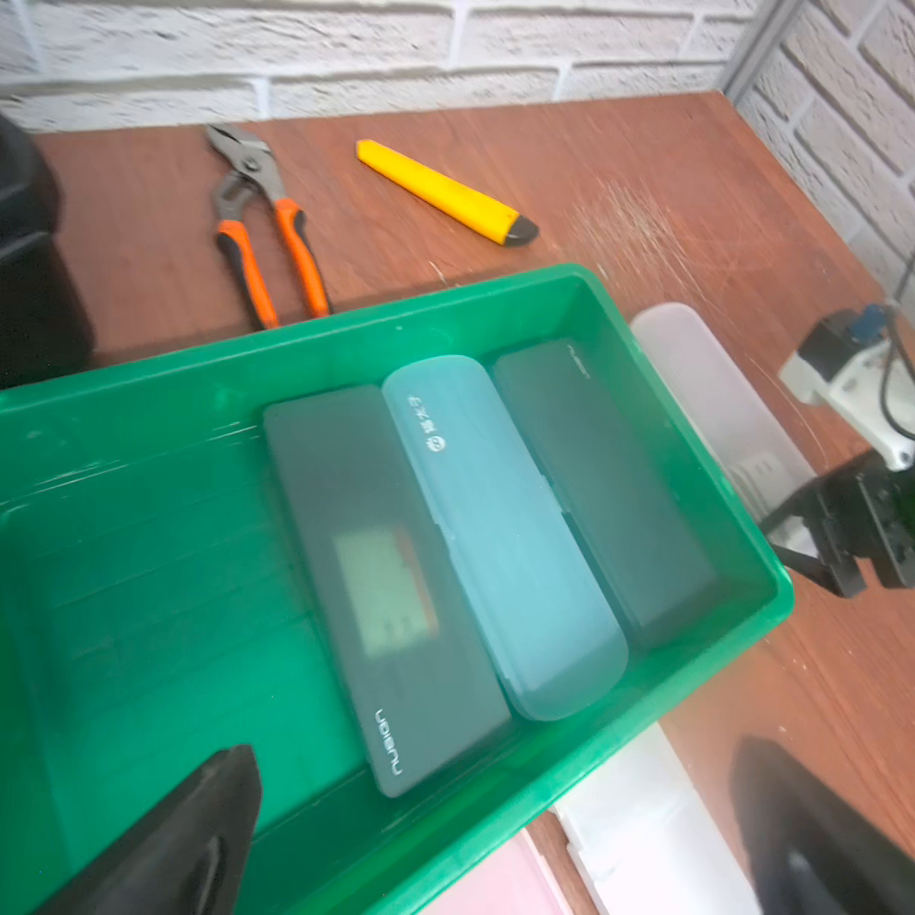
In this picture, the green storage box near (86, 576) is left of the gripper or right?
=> left
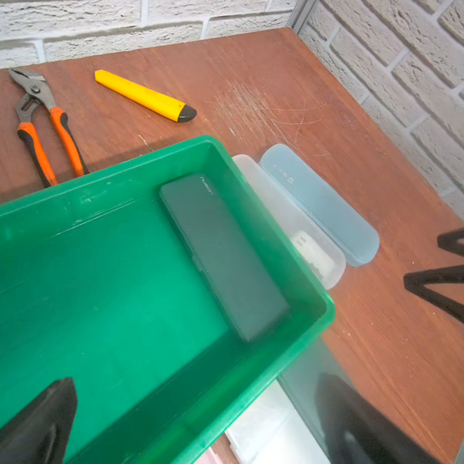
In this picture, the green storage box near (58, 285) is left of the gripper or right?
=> left
